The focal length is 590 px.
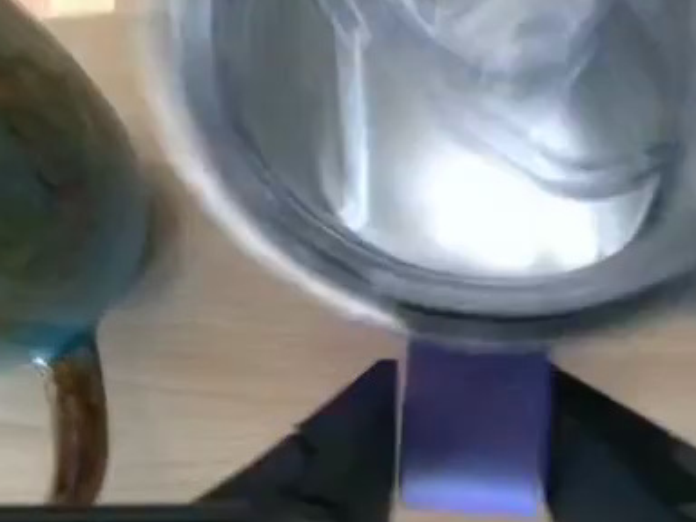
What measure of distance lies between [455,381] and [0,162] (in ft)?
0.308

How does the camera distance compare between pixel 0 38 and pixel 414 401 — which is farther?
pixel 0 38

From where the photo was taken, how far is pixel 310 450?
71 mm

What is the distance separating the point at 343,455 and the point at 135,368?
178 millimetres

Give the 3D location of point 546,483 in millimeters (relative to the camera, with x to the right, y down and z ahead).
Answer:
(30, 34, 85)

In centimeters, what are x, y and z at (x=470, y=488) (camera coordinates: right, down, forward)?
(1.8, 3.4, 8.5)

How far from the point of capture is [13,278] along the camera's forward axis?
0.418 feet

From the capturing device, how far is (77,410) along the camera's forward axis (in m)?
0.152

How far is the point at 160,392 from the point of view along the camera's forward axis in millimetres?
224

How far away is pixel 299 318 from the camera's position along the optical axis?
22.3cm

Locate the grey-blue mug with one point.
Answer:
(497, 116)

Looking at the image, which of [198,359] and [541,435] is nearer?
[541,435]

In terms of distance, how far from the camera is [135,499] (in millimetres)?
214

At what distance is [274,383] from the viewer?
21.9cm

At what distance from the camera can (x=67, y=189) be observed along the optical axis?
0.450 ft

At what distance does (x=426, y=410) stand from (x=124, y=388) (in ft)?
0.554

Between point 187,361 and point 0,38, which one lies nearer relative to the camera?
point 0,38
